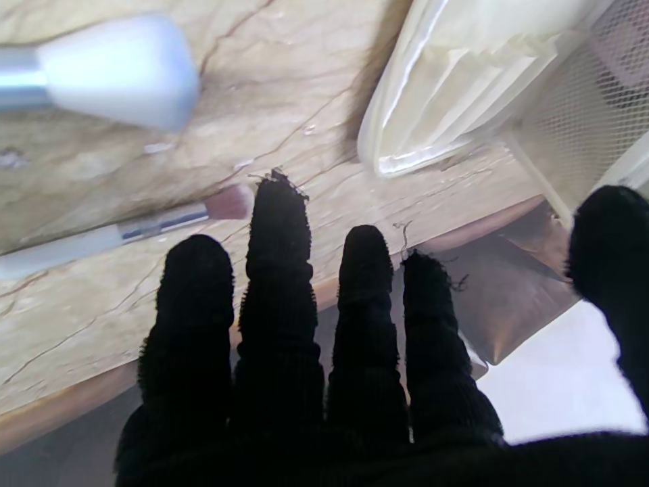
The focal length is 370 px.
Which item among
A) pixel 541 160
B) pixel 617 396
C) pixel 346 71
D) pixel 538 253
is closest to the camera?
pixel 346 71

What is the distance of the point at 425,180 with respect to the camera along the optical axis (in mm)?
344

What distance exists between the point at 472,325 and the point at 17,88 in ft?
1.878

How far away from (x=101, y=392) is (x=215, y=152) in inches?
14.64

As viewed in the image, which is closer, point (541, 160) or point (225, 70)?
point (225, 70)

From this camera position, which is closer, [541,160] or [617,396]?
[541,160]

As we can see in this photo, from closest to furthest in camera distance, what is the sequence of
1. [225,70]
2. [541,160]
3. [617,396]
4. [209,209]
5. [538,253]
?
[225,70] → [209,209] → [541,160] → [617,396] → [538,253]

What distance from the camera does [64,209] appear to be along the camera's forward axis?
0.522 feet

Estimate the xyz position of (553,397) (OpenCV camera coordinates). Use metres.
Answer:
(0.331, 0.222, 0.515)

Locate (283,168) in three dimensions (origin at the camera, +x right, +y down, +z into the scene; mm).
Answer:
(-23, -42, 211)

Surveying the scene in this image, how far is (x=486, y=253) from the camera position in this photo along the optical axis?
2.126 ft

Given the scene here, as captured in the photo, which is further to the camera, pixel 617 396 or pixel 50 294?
pixel 617 396

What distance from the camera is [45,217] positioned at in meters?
0.159

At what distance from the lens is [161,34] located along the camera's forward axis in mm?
102

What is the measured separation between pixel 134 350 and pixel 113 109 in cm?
35.6

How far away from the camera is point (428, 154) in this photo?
0.805ft

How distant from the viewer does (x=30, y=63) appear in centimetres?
9.3

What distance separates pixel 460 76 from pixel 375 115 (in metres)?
0.043

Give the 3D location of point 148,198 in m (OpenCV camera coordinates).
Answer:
(-0.083, -0.021, 0.179)

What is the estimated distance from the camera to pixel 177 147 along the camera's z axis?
0.157 meters

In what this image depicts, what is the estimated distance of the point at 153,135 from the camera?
5.72 inches

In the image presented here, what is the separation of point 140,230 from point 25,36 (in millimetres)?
101

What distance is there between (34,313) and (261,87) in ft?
0.643
